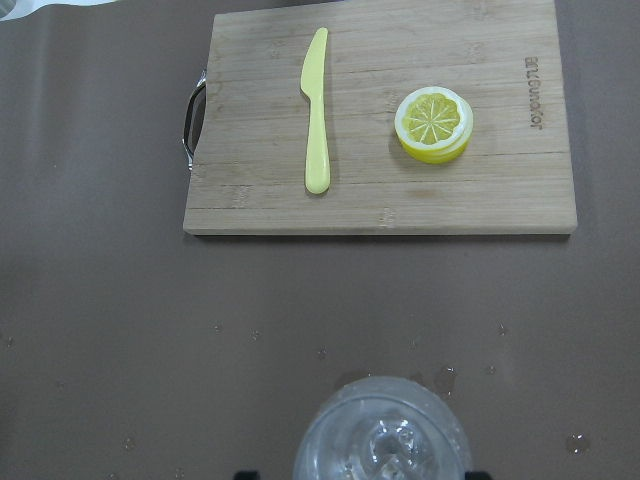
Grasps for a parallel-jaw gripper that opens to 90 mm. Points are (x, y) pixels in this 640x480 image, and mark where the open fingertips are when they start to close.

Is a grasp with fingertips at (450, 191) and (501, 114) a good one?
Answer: No

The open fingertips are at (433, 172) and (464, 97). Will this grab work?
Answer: Yes

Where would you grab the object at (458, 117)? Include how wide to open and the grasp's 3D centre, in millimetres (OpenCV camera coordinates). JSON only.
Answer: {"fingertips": [[384, 130], [484, 129]], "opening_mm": 83, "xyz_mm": [96, -93, 394]}

